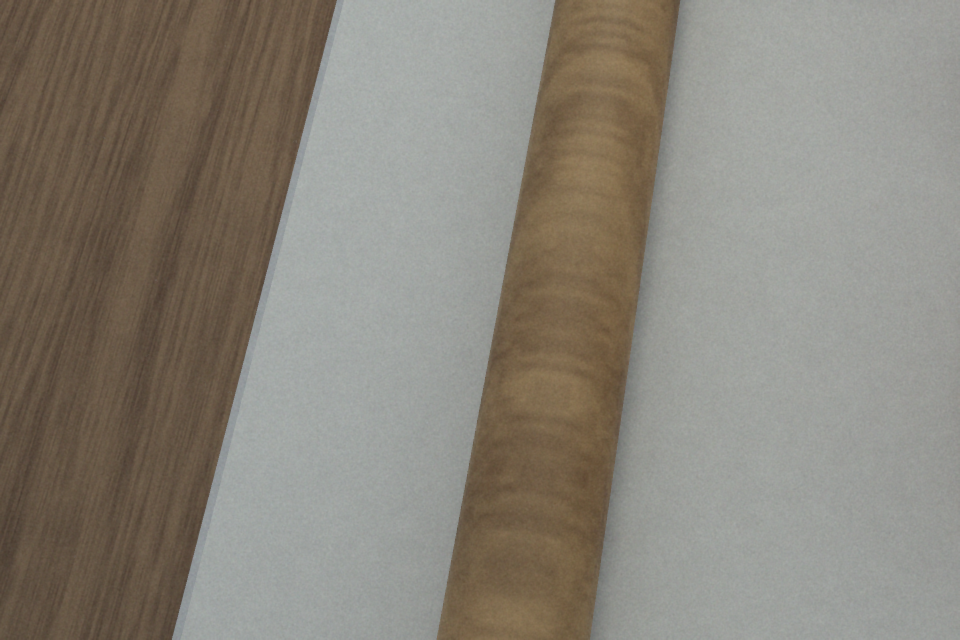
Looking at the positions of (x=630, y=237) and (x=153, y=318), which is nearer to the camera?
(x=630, y=237)

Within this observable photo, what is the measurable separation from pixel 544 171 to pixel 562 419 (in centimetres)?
5.1

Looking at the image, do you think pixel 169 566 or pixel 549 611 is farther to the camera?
pixel 169 566

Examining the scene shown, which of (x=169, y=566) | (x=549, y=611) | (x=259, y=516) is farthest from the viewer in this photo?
(x=169, y=566)

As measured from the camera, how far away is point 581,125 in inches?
11.87

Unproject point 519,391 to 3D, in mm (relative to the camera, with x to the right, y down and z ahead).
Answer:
(7, 12, 278)

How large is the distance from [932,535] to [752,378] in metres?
0.043

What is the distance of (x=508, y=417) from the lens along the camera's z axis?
0.906 ft

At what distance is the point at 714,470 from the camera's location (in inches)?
11.69

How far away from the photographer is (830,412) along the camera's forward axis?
0.991ft

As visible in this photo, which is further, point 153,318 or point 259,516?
point 153,318

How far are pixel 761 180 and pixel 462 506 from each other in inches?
3.80

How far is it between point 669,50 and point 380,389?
88mm

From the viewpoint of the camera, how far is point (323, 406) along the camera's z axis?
11.95 inches

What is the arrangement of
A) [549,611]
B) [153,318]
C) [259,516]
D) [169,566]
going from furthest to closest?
[153,318]
[169,566]
[259,516]
[549,611]

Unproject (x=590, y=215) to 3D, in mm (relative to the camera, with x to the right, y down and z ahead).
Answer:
(20, -19, 293)

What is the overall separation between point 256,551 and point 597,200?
8.8 centimetres

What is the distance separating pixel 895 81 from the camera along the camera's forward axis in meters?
0.336

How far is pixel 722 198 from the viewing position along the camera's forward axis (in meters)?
0.324

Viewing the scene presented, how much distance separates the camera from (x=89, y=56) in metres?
1.429

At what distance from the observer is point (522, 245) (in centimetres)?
29.5

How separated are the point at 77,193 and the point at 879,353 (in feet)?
3.739

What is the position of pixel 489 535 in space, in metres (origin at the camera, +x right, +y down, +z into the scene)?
(0.002, 0.035, 0.266)
